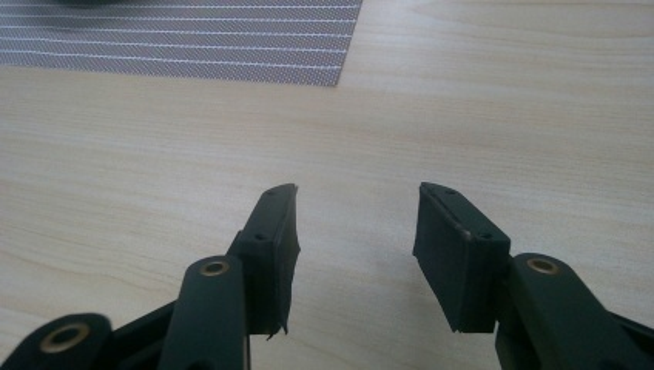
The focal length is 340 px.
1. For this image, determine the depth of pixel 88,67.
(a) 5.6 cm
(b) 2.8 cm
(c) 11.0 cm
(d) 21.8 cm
d
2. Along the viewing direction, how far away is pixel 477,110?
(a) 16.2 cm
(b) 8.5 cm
a
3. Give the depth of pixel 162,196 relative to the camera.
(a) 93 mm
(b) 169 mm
b
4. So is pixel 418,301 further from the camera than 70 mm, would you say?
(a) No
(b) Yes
b
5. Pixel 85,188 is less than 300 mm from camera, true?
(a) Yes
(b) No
a
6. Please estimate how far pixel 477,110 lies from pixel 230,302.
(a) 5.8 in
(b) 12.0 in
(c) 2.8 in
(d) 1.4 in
a
